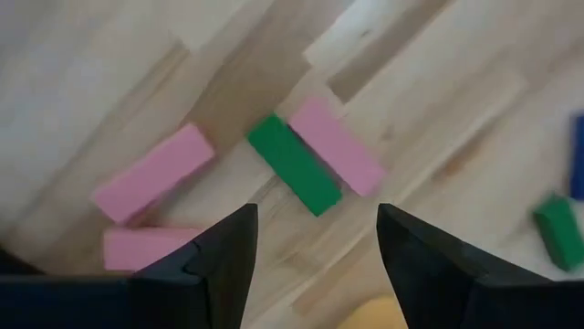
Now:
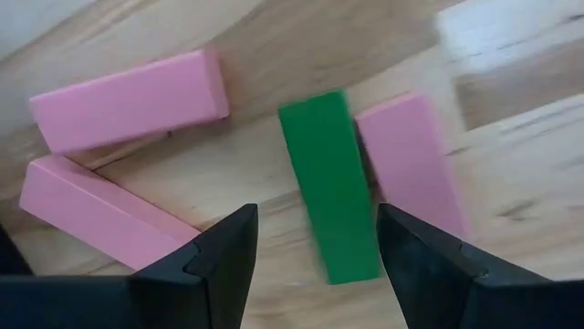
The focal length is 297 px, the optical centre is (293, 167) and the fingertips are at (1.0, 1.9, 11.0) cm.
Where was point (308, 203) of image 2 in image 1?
[285, 179]
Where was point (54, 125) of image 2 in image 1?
[113, 205]
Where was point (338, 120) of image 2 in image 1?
[279, 129]
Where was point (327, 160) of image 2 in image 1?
[283, 151]
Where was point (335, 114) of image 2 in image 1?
[277, 127]
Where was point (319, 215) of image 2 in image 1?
[292, 181]
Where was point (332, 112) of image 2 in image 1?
[275, 126]
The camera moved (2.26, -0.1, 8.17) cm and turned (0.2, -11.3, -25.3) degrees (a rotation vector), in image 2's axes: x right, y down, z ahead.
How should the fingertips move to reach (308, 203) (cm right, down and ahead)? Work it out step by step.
In image 1: (285, 179)
Lens distortion: small
Without the rotation = (285, 179) rotated by (-0.2, 11.3, 25.3) degrees = (337, 188)
Shift in x = 337 − 308 = 29 px
Pixels from centre = 337 − 293 = 44 px
Depth = (focal length × move right − pixels from centre × move ahead) ÷ shift = (297 × 2.26 − 44 × 8.17) ÷ 29 = (671.22 − 359.48) ÷ 29 = 311.74 ÷ 29 = 10.7 cm
Right of the camera = (x − centre x) × depth ÷ focal length = (308 − 293) × 10.7 ÷ 297 = 0.5 cm
Down from the camera = (y − centre y) × depth ÷ focal length = (203 − 167) × 10.7 ÷ 297 = 1.3 cm
Offset = (right, down, depth) − fingertips = (0.5, 1.3, 10.7) − (1.0, 1.9, 11.0) = (-0.5, -0.6, -0.3) cm
Between the fingers? yes
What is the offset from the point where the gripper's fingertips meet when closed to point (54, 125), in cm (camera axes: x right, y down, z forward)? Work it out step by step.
In image 1: (113, 205)
Lens distortion: small
Without the rotation = (113, 205) rotated by (-0.2, 11.3, 25.3) degrees = (185, 141)
Shift in x = 185 − 54 = 131 px
Pixels from centre = 185 − 293 = -108 px
Depth = (focal length × move right − pixels from centre × move ahead) ÷ shift = (297 × 2.26 − (-108) × 8.17) ÷ 131 = (671.22 − (-882.36)) ÷ 131 = 1553.58 ÷ 131 = 11.9 cm
Right of the camera ≈ -9.8 cm
Down from the camera ≈ -1.7 cm
Offset = (right, down, depth) − fingertips = (-9.8, -1.7, 11.9) − (1.0, 1.9, 11.0) = (-10.8, -3.6, 0.9) cm
Between the fingers? no
